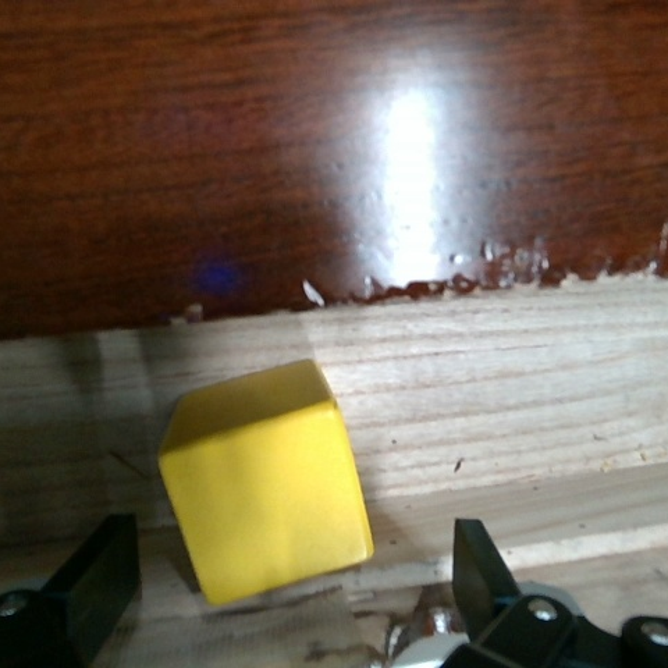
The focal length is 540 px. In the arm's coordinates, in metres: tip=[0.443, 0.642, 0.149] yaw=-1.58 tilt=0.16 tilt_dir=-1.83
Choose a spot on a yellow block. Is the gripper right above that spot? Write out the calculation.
Yellow block: pixel (262, 480)
Where the gripper would land: (300, 532)
Error right in the image ~ -0.011 m
Error up in the image ~ 0.026 m
Image right, in the arm's axes = (cos(yaw), sin(yaw)) = (cos(-1.58), sin(-1.58)) = (-0.009, -1.000)
Image up, in the arm's axes = (-sin(yaw), cos(yaw)) = (1.000, -0.009)
Move = error right * image right + error up * image up = -0.011 * (-0.009, -1.000) + 0.026 * (1.000, -0.009) = (0.026, 0.011) m
Goal = tip + move = (0.443, 0.642) + (0.026, 0.011) = (0.469, 0.653) m
Distance to move = sqrt(0.026**2 + 0.011**2) = 0.028 m
Lined up (within 0.02 m)? 0.028 >= 0.02, so no
